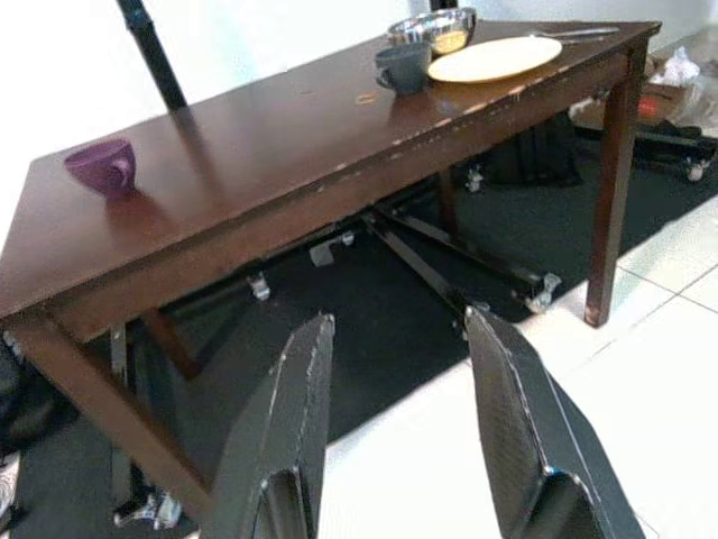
the dark mug near (401, 66) / the point at (626, 275) distance: 865 mm
distance from camera to the purple cup: 597 mm
estimated depth of the metal bowl: 789 mm
the point at (624, 343) to the point at (260, 428) dist: 1116 mm
